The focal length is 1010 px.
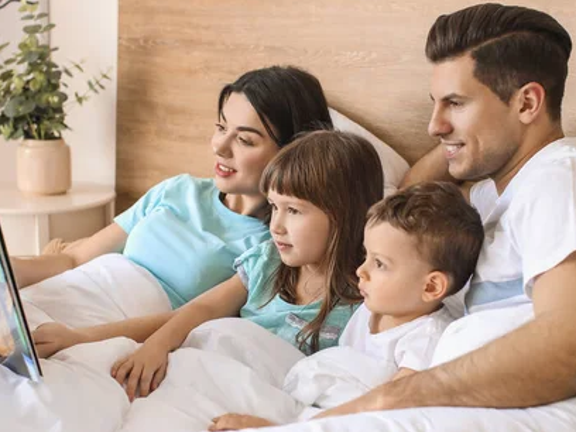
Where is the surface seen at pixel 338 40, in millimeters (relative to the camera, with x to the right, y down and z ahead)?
(119, -418, 2410)

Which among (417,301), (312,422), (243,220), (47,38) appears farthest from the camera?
(47,38)

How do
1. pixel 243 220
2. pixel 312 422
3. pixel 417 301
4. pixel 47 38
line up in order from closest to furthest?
pixel 312 422 < pixel 417 301 < pixel 243 220 < pixel 47 38

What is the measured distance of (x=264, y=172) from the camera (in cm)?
189

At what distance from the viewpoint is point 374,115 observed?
7.76ft

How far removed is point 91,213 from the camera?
2.82 meters

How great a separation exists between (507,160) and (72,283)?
915mm

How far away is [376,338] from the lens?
1.66m

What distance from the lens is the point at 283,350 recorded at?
1777 millimetres

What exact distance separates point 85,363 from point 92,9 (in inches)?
60.4

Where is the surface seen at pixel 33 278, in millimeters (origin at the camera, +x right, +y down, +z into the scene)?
(-547, 135, 2176)

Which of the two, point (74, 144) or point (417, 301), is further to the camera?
point (74, 144)

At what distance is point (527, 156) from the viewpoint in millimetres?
1725

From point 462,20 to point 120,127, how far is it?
1328 millimetres

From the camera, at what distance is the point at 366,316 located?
5.74 ft

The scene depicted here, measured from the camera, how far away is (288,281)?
195cm

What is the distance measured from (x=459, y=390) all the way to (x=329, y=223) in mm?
569

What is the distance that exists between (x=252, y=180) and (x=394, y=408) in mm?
821

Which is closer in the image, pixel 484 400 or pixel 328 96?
pixel 484 400

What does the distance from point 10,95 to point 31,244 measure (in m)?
0.41

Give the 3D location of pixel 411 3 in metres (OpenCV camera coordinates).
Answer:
(0.28, -0.48, 2.29)

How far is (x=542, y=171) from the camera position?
1.52 metres
